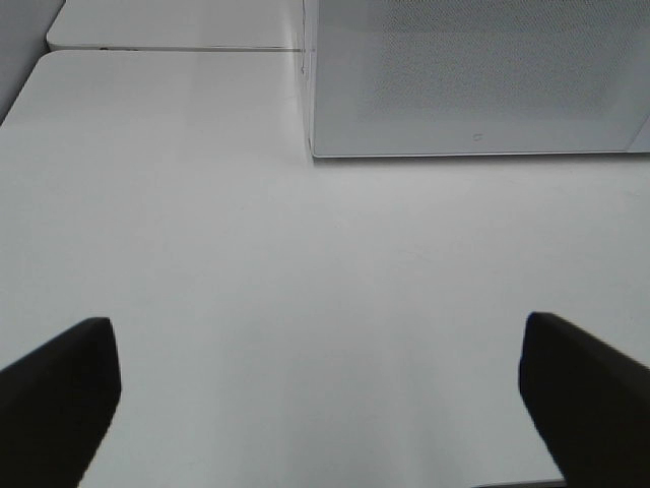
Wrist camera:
Which one, up or down in the camera frame, makes the tool point straight at the microwave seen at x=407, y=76? Answer: up
You're trying to reach the microwave. Move left or right? Answer: right
How much approach distance remains between the fingertips and the microwave in centimeters? Answer: 35.0
